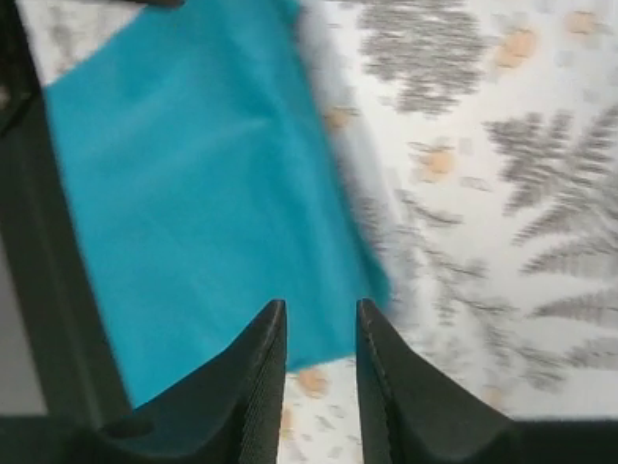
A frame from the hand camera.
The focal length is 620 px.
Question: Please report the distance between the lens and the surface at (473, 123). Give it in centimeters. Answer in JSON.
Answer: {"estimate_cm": 26.6}

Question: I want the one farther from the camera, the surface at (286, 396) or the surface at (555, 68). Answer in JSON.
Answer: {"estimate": "surface at (286, 396)"}

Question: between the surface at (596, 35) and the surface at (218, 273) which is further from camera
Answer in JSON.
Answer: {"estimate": "surface at (218, 273)"}

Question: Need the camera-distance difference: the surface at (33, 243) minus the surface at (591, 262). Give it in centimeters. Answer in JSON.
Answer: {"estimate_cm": 26.9}

